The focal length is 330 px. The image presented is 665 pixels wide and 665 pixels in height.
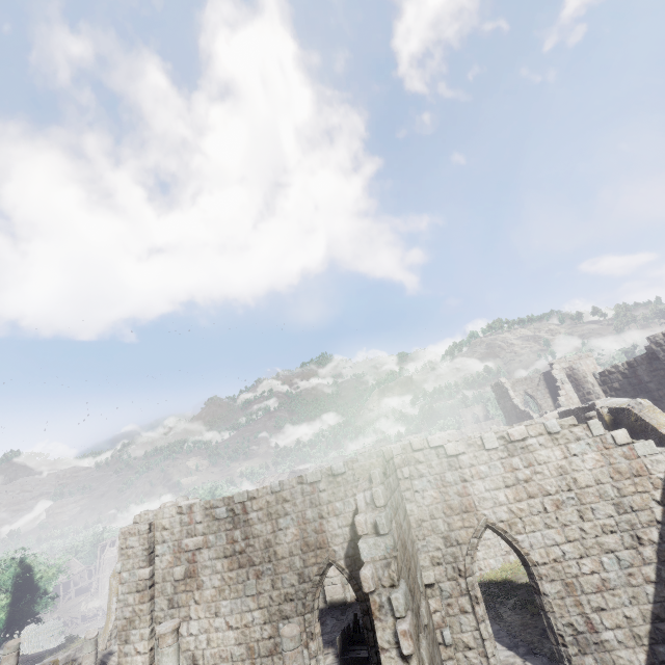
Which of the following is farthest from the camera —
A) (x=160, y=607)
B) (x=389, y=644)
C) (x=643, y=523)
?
(x=160, y=607)

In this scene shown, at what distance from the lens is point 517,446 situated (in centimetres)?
1080

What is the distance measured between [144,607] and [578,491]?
14.9 metres

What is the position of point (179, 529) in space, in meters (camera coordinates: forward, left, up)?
(12.67, 5.84, -7.50)

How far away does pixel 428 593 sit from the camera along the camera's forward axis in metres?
9.84

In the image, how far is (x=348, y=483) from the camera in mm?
11766

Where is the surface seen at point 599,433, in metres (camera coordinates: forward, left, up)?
(10.32, -8.27, -3.14)

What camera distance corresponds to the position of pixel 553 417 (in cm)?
1889

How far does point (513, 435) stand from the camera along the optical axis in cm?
1084

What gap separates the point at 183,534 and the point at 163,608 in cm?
234

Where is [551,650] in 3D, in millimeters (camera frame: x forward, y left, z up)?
(10523, -6922, -10079)

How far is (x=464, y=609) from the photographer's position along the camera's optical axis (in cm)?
974

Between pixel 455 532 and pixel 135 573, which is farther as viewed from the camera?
pixel 135 573

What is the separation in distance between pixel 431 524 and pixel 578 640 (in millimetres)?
4439

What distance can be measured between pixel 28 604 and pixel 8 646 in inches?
802

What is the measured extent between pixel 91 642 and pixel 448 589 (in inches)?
720

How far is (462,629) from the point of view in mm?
9609

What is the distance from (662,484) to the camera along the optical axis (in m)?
9.55

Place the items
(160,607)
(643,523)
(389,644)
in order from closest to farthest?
(389,644) < (643,523) < (160,607)

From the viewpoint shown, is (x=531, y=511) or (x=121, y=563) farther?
(x=121, y=563)

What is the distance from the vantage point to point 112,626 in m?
20.1

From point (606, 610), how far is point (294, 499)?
945cm

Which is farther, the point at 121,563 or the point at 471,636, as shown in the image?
the point at 121,563
